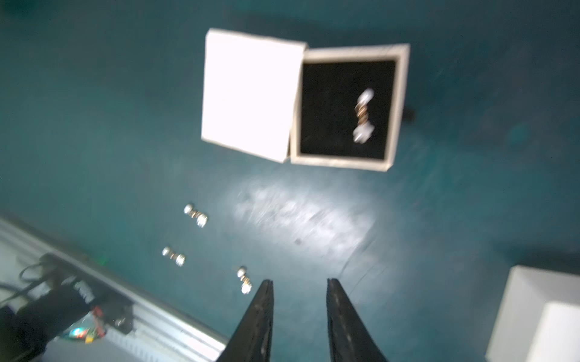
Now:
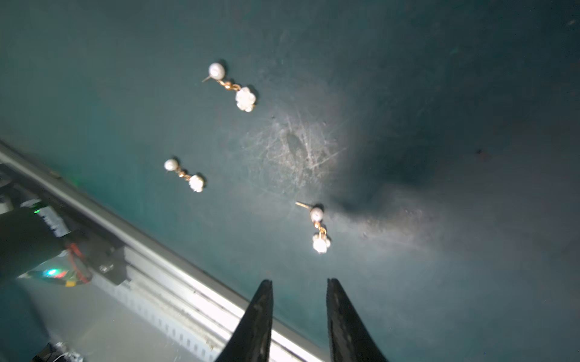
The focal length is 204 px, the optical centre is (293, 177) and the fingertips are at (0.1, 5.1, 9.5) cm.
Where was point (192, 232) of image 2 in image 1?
[179, 289]
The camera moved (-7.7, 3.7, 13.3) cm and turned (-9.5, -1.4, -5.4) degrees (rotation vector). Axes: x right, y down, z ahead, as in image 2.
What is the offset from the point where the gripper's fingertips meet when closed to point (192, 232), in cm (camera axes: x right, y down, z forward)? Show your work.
Same point in image 1: (179, 289)
Lens distortion: small
Corrected for the turn = (179, 289) rotated by (9.5, 1.4, 5.4) degrees = (185, 237)
Disparity in x = 185 - 192 = -7 px, too small to triangulate
Estimated depth: about 17.9 cm
Right of the camera: about -8.9 cm
Down from the camera: about 4.5 cm
From the fingertips = (right, down, depth) - fingertips = (-8.9, 4.5, 17.9) - (0.1, 5.1, 9.5) = (-9.0, -0.6, 8.4) cm
Between the fingers? no
